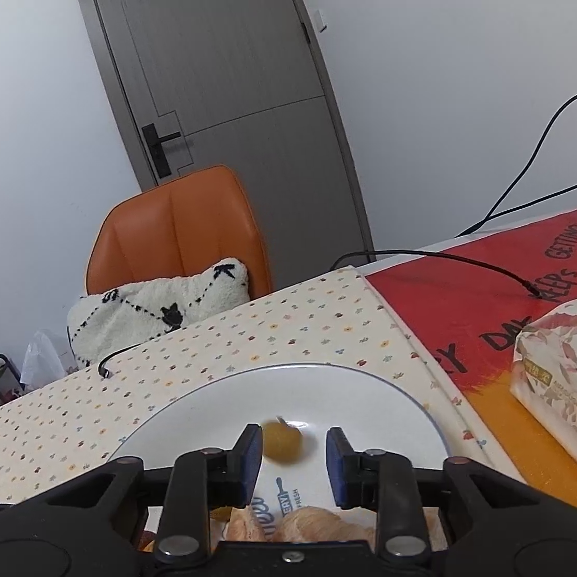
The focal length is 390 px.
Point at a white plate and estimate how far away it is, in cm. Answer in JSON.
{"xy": [376, 409], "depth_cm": 21.6}
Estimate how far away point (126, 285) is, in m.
0.801
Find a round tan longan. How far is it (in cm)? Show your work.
Location: (281, 441)
Edges: (282, 418), (284, 464)
Apparent size = √((284 - 282)² + (464 - 418)²) = 46 px
Real size ≈ 2.9 cm
Depth = focal length × real size / apparent size = 390 × 2.9 / 46 = 24.6 cm
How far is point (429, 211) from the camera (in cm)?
115.4
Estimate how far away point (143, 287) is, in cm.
80.0
